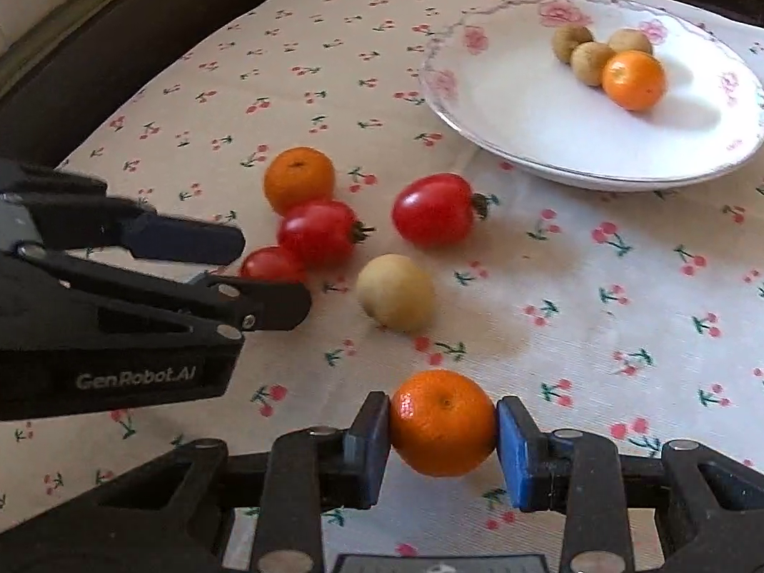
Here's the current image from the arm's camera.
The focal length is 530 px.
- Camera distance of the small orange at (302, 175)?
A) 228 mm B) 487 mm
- A
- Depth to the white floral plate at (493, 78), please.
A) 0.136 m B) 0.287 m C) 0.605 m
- B
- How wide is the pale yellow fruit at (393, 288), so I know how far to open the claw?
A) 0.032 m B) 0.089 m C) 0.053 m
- A
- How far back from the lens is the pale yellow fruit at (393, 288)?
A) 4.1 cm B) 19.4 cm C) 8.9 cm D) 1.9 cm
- B
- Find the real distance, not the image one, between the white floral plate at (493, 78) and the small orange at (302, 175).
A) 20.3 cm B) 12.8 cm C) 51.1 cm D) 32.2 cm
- B
